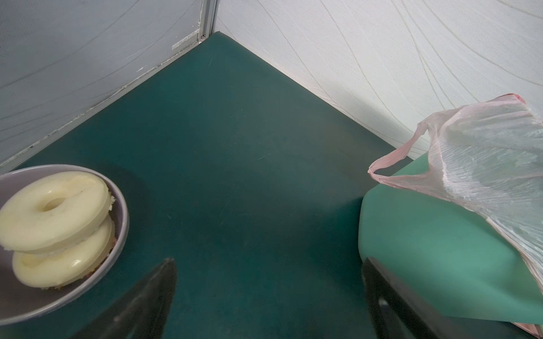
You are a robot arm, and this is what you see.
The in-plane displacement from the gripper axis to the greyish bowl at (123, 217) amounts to 0.15 m to the left and 0.04 m down.
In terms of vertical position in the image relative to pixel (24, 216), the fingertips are further down.
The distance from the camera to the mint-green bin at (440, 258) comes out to 0.23 m.
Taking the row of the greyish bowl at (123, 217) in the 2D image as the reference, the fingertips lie below it.
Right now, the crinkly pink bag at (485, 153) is 0.25 m from the gripper tips.
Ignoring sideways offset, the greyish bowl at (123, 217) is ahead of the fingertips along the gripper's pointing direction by 0.09 m.
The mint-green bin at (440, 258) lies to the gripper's right.
